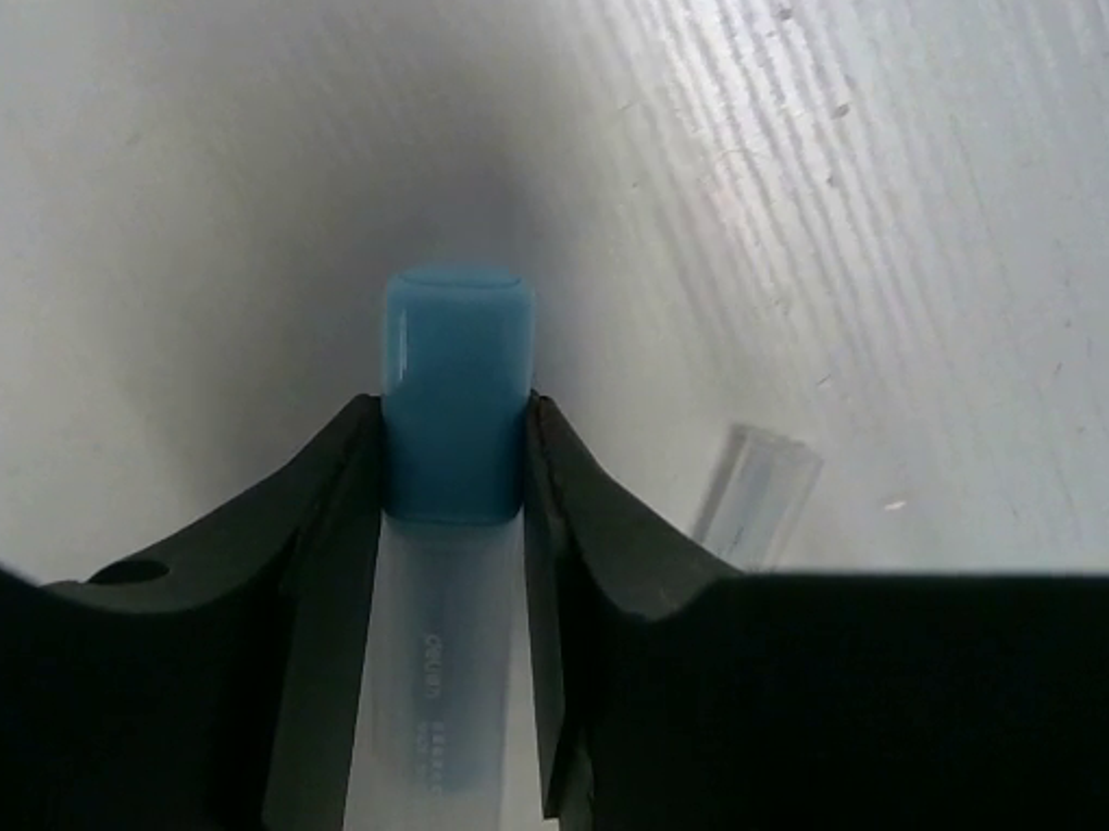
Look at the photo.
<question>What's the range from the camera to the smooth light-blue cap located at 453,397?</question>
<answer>13.2 centimetres</answer>
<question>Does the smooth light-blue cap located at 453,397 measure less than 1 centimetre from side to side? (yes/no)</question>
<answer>no</answer>
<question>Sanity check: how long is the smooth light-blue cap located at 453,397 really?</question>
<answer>4.1 centimetres</answer>
